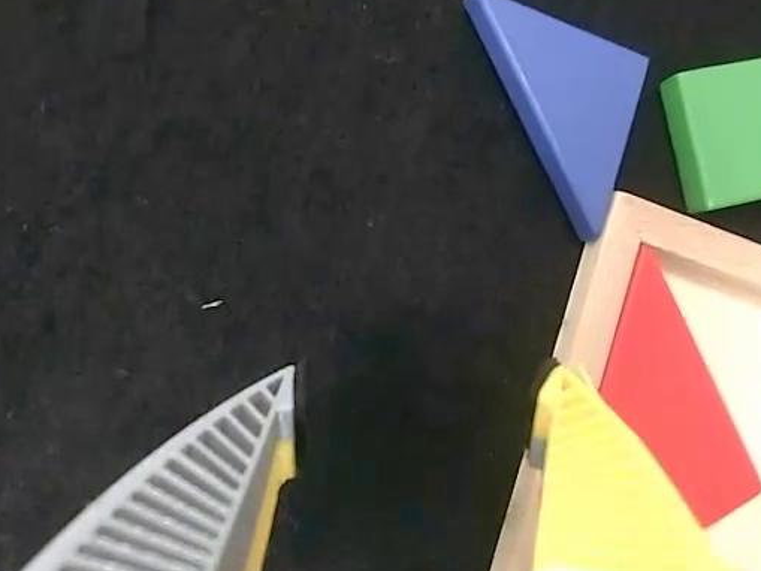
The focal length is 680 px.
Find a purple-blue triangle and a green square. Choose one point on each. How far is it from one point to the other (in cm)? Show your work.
Purple-blue triangle: pixel (561, 91), depth ~ 16.4 cm
Green square: pixel (740, 129), depth ~ 16.8 cm
Difference across the image ~ 4.6 cm
Depth difference = 16.8 - 16.4 = 0.4 cm
Total distance = sqrt(difference across the image**2 + depth difference**2) = sqrt(4.6**2 + 0.4**2) = 4.6 cm
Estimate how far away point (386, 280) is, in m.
0.158
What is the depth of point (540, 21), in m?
0.164
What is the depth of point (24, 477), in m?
0.143
